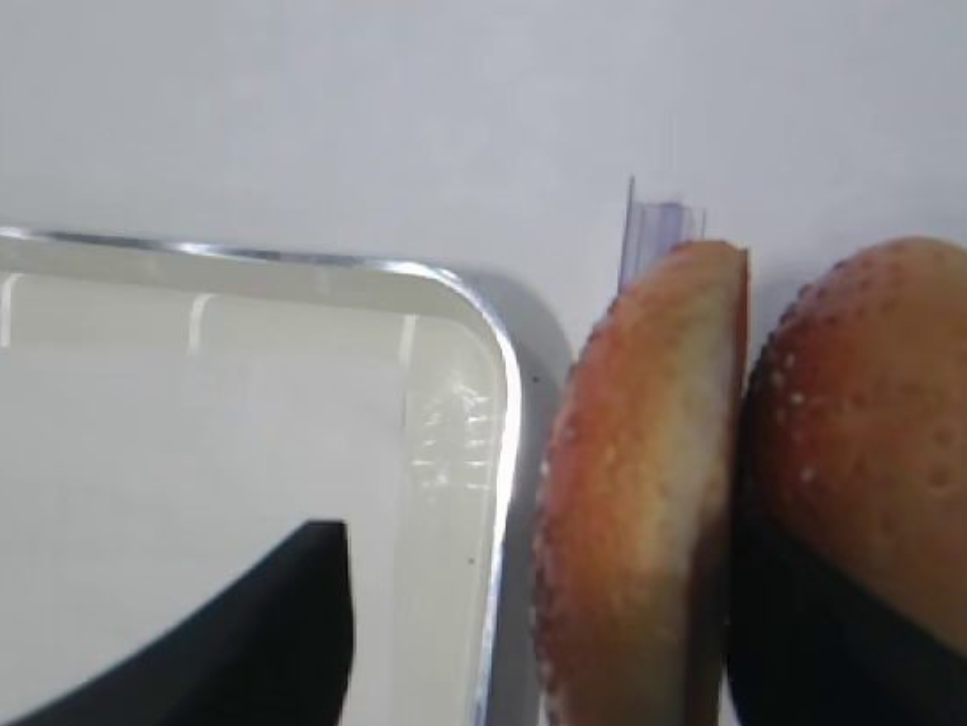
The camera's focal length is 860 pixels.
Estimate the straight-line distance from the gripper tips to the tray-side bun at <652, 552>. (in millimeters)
28 millimeters.
